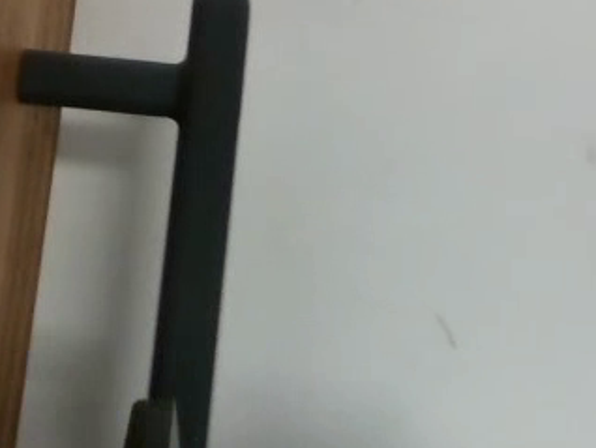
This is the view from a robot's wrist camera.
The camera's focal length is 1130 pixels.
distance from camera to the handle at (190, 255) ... 26.9cm
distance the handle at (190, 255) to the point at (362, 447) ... 8.3cm
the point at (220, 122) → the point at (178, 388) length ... 6.6cm
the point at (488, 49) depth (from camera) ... 34.7cm
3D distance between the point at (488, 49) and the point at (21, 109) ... 14.1cm
